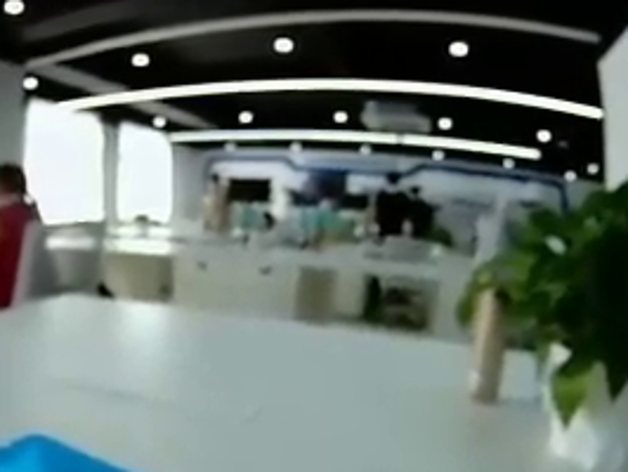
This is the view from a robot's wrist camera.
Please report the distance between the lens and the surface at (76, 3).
3.16 metres

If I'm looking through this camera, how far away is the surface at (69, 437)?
0.45 metres

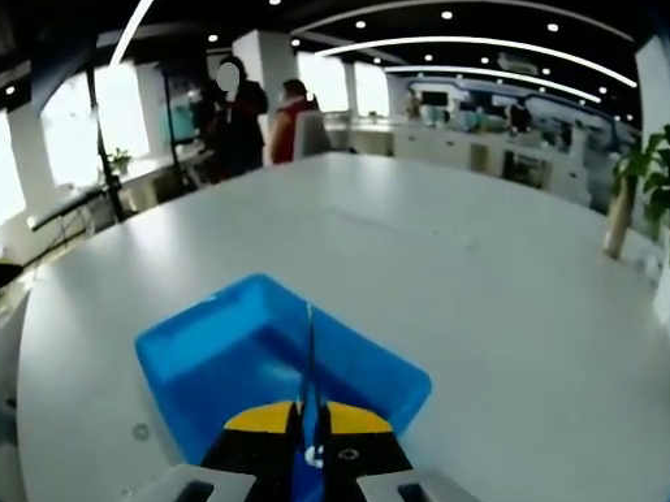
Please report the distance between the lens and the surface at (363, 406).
0.17 metres

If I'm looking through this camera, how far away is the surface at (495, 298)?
0.27 metres

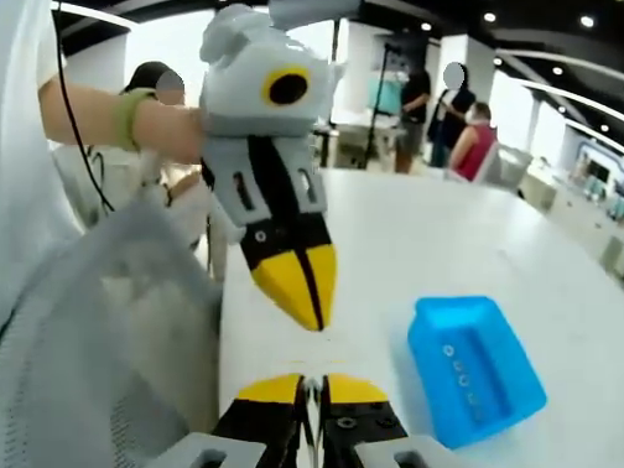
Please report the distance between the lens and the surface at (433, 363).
0.21 metres

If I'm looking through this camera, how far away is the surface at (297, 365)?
0.24 metres

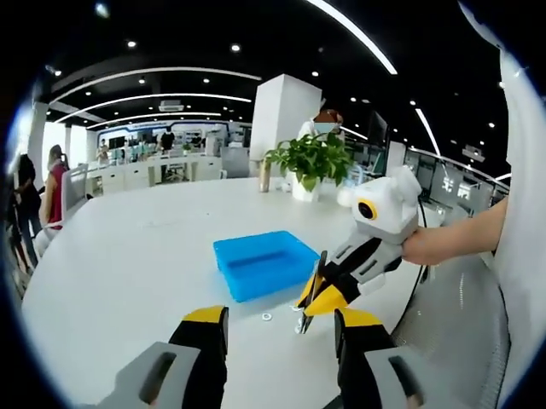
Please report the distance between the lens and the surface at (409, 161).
4.48 metres

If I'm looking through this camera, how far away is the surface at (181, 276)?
0.30 metres

